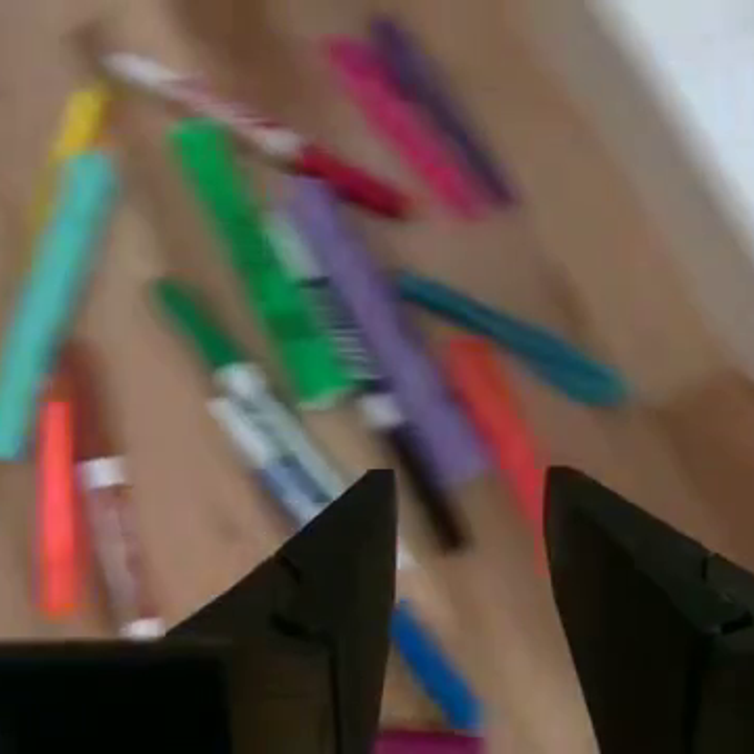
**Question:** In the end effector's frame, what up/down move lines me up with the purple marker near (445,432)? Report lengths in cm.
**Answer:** down: 3.8

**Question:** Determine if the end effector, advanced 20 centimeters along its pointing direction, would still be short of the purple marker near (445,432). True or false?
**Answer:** False.

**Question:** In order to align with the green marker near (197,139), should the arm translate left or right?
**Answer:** left

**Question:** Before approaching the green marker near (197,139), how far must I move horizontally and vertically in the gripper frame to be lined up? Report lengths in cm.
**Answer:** left: 9.3 / up: 5.0

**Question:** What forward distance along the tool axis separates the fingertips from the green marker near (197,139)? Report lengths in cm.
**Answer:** 17.8

